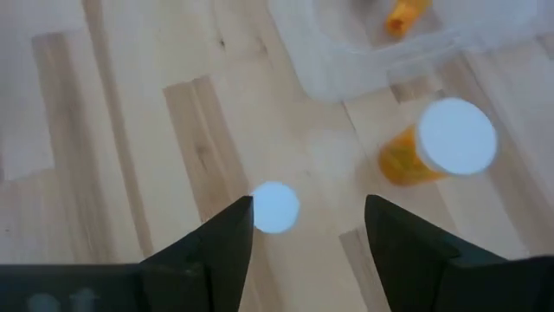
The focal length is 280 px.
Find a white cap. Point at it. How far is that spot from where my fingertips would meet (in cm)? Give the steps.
Where the fingertips would meet: at (305, 205), depth ≈ 10.9 cm
White cap: at (456, 133), depth ≈ 15.5 cm
Forward = object depth - fingertip depth = 15.5 - 10.9 = 4.6 cm
Right of the fingertips ≈ 8.9 cm
Down from the fingertips ≈ -3.2 cm
Distance = √(forward² + right² + down²) = √(4.6² + 8.9² + (-3.2)²) = 10.5 cm
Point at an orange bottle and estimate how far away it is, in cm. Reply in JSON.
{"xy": [399, 17], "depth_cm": 22.9}
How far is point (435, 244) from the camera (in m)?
0.065
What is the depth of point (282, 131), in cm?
21.6
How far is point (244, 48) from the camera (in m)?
0.232
